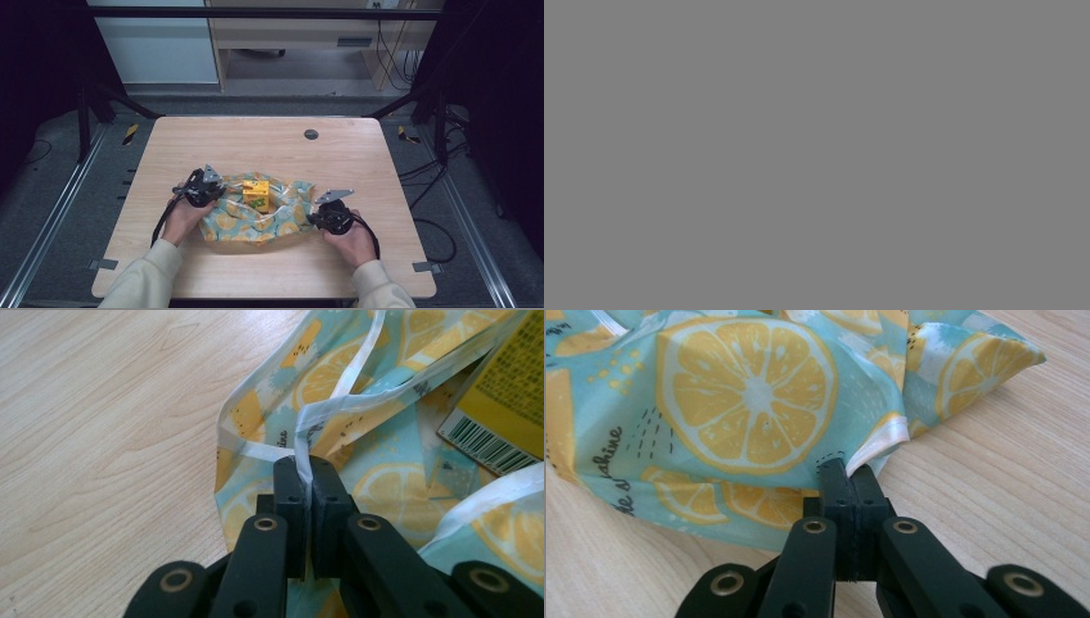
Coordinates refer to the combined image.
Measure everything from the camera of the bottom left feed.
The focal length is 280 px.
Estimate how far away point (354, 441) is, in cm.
12.4
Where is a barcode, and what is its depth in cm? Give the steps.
Location: (491, 444)
Edges: (481, 463), (497, 437)
Size in the image = √((497 − 481)² + (463 − 437)²) = 31 px
True size ≈ 1.1 cm
Distance from the camera = focal length × true size ÷ size in the image = 280 × 1.1 ÷ 31 = 9.9 cm
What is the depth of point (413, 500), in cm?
10.2
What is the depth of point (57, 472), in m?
0.156
